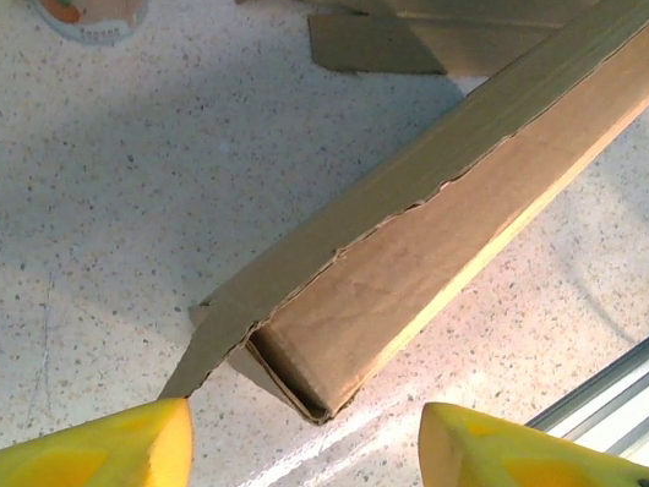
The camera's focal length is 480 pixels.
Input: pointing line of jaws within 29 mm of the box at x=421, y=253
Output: No
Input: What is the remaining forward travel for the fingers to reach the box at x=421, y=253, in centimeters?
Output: 9 cm
